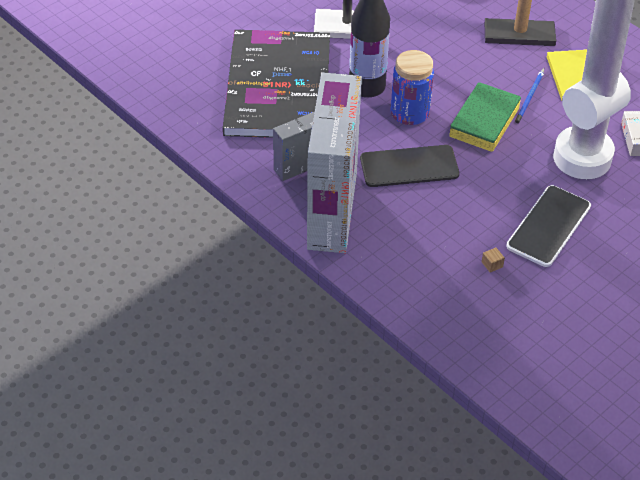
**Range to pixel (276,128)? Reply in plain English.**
Approximately 1.94 meters.

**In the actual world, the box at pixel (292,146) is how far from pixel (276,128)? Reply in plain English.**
0.04 meters or so.

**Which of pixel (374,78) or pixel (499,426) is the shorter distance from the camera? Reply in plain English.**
Pixel (499,426) is nearer the lens.

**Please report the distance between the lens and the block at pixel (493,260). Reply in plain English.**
1.87 meters.

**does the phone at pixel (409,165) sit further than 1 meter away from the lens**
yes

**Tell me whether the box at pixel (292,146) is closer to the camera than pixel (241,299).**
yes

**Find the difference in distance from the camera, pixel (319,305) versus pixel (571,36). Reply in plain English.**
Roughly 0.53 meters farther from the camera.

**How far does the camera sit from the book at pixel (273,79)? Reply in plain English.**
Around 2.11 meters.

